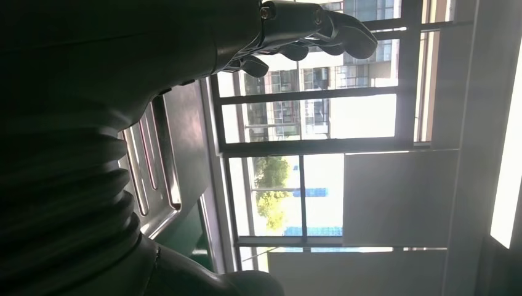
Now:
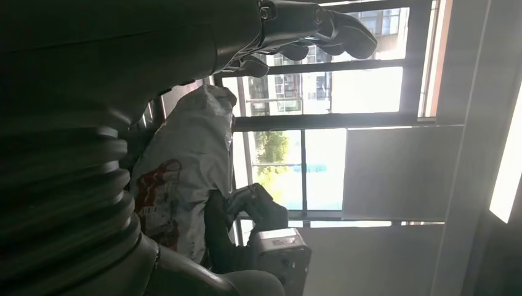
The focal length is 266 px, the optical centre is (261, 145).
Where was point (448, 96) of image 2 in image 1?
[442, 121]
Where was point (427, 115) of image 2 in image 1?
[423, 139]
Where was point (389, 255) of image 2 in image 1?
[392, 283]
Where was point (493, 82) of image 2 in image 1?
[484, 108]
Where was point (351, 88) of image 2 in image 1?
[347, 114]
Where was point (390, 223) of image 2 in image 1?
[392, 249]
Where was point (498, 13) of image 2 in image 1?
[483, 45]
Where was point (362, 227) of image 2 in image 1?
[364, 253]
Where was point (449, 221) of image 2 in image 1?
[452, 246]
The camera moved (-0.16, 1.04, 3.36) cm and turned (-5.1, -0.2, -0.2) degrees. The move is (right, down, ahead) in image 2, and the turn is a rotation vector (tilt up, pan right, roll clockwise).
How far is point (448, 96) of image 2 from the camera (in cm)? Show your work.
Same point in image 1: (442, 121)
Lens distortion: small
Corrected for the turn = (442, 121) rotated by (5.1, 0.2, 0.2) degrees = (446, 97)
Shift in x = 446 − 448 = -2 px, too small to triangulate
Estimated depth ≈ 251.5 cm
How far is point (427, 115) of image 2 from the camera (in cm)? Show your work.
Same point in image 1: (423, 139)
Lens distortion: small
Corrected for the turn = (423, 139) rotated by (5.1, 0.2, 0.2) degrees = (425, 116)
Shift in x = 425 − 427 = -2 px, too small to triangulate
Estimated depth ≈ 263.9 cm
